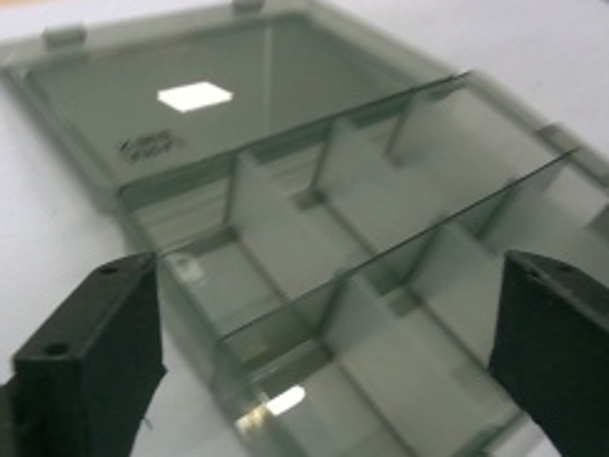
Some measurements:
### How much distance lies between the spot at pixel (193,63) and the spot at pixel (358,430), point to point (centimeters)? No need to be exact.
roughly 22 cm

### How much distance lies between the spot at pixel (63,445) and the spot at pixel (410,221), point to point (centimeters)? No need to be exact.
roughly 17 cm

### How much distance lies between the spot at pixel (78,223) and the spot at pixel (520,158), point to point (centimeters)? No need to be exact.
roughly 21 cm

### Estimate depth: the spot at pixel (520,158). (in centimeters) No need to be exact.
roughly 27 cm

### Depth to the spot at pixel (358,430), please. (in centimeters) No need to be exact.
roughly 18 cm

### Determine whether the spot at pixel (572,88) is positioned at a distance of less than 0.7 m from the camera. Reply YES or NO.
YES

